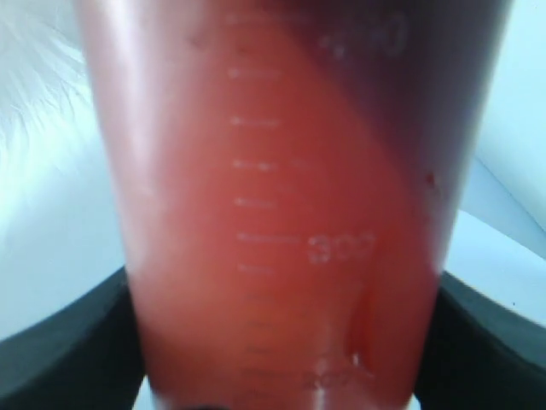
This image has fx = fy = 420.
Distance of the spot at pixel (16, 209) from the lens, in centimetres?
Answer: Depth: 35.9 centimetres.
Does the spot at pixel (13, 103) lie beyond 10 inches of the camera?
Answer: Yes
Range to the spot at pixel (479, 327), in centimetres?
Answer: Somewhere near 7.6 centimetres.
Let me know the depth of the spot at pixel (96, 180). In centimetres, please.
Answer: Roughly 36.4 centimetres.
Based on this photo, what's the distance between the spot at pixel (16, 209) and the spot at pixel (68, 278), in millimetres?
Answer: I get 74 millimetres.
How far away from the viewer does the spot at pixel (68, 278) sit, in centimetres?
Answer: Roughly 37.6 centimetres.
